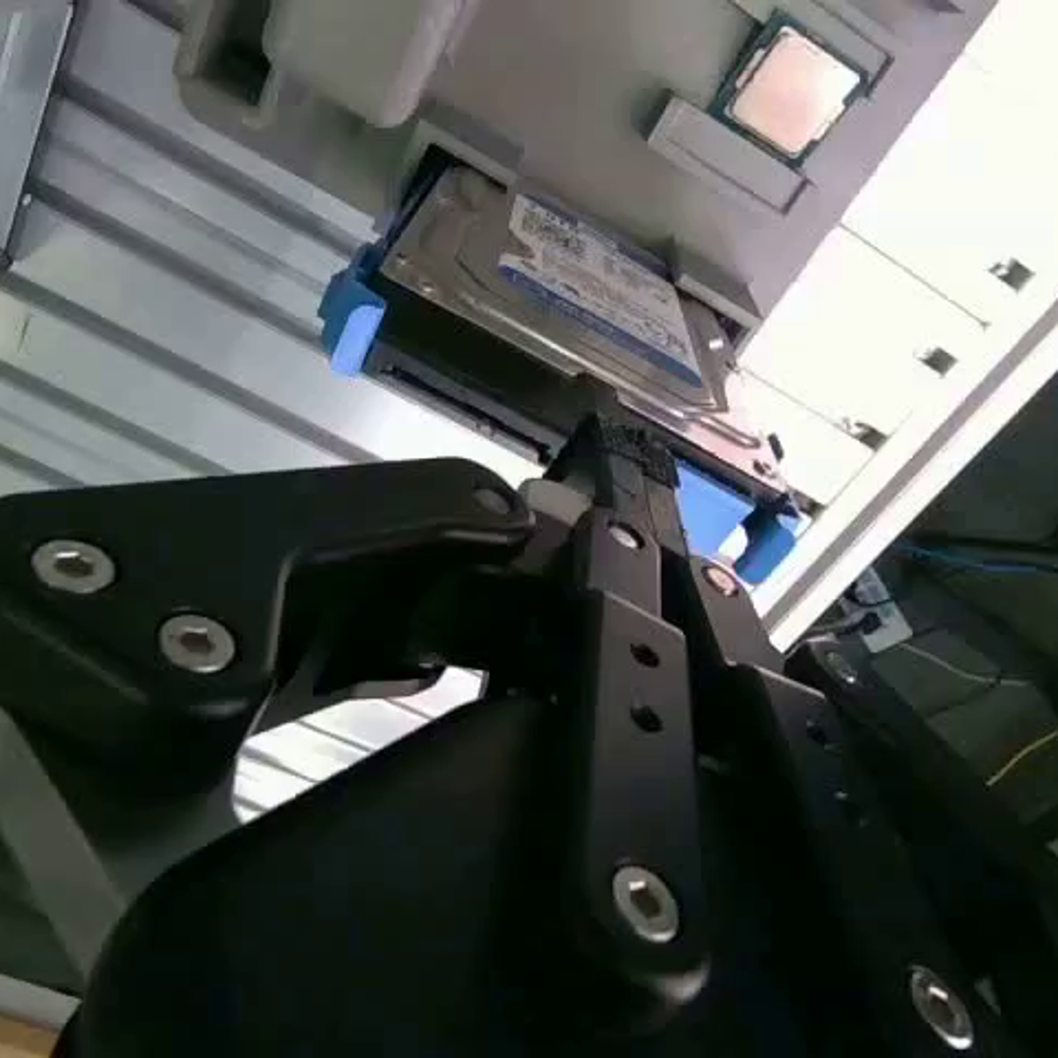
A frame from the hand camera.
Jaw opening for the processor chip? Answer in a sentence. The real width of the processor chip is roughly 34 millimeters.
